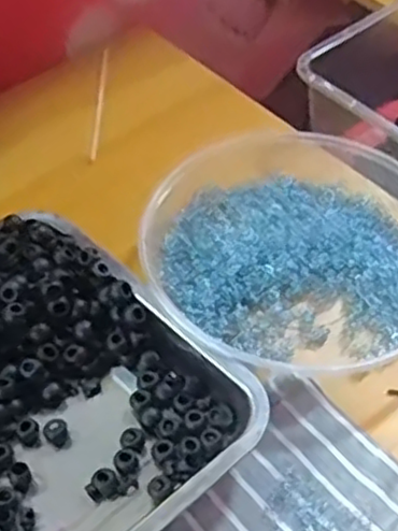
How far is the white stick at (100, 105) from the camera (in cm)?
65.4
